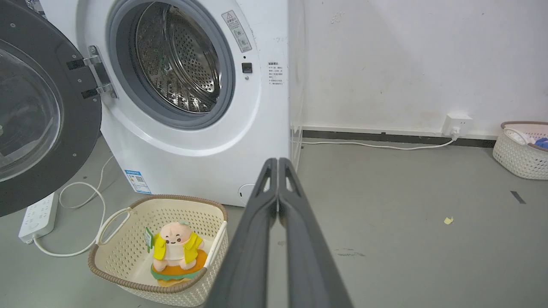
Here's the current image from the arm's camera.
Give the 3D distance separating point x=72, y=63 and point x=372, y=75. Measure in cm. 100.2cm.
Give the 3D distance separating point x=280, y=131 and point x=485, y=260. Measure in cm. 66.0cm.
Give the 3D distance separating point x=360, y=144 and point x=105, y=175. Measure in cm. 122.8cm.
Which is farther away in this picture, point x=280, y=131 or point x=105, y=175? Point x=105, y=175.
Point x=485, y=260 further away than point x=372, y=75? No.
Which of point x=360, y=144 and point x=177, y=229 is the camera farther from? Point x=360, y=144.
